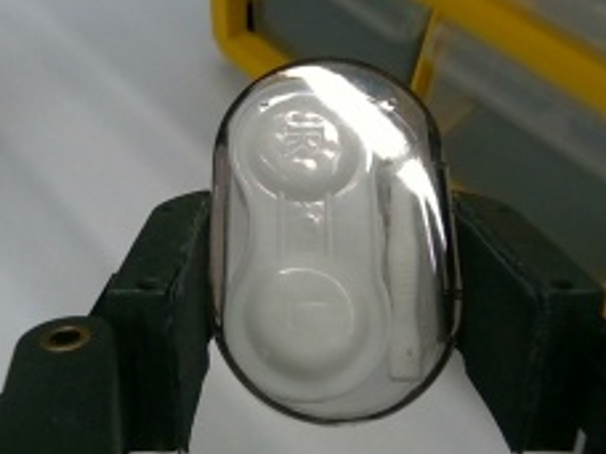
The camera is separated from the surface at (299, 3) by 28.1 cm.
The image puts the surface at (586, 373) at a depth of 7.3 cm.
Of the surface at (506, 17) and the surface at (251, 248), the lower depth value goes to the surface at (251, 248).
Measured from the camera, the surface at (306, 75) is 9.3 cm away.
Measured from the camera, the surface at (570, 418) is 7.6 cm away.
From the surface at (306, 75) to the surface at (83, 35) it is 31.5 cm.
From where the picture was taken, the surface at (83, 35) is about 35.7 cm away.
